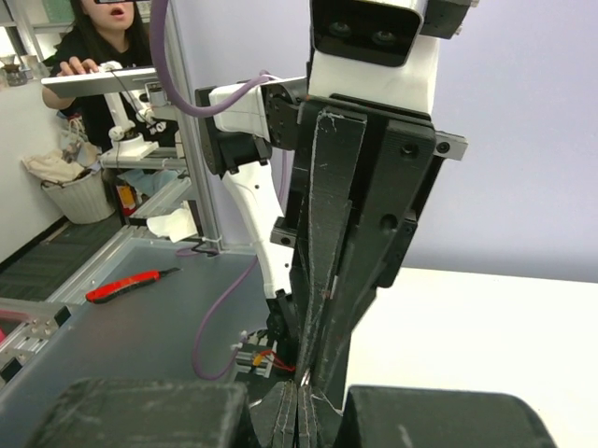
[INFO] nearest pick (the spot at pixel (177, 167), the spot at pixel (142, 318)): the spot at pixel (142, 318)
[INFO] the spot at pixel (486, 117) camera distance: 608 mm
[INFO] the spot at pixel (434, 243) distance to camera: 758 mm
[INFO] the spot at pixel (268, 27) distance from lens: 597 mm
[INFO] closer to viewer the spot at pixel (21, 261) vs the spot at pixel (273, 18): the spot at pixel (273, 18)
